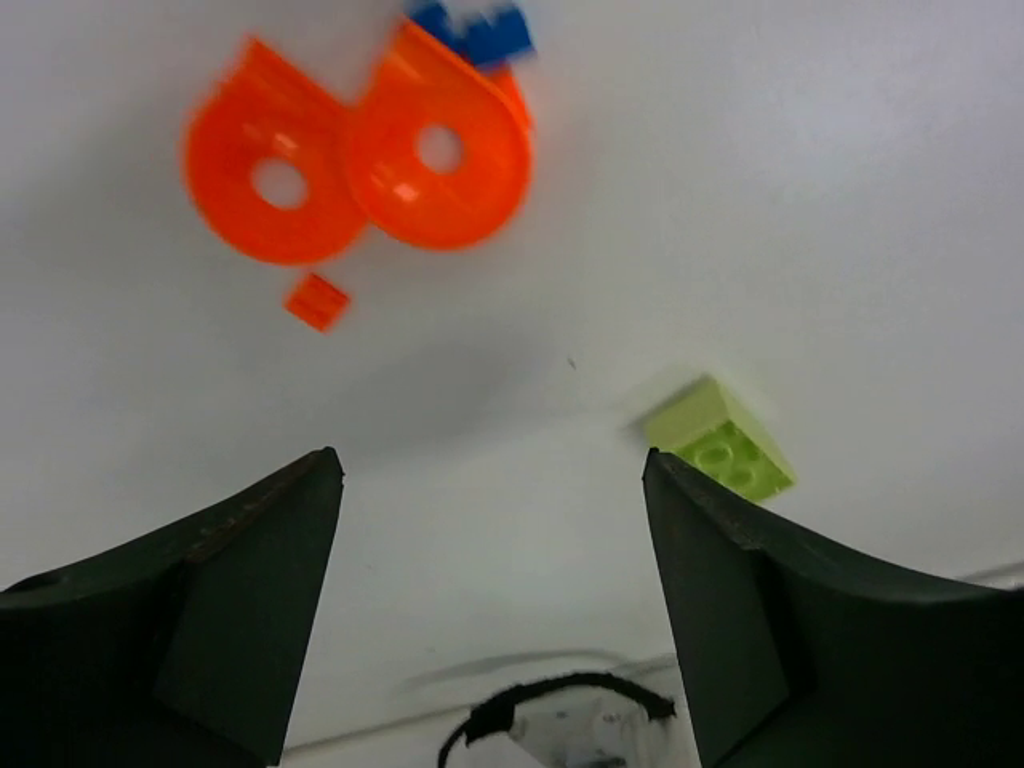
Going left to right through the image, is the lime green brick at (722, 439) the first of the blue brick at (472, 31) and the lime green brick at (722, 439) you would count?
=> no
For the blue brick at (472, 31) to have a larger x coordinate than the lime green brick at (722, 439), which way must the x-axis increase across the image: right or left?
=> left
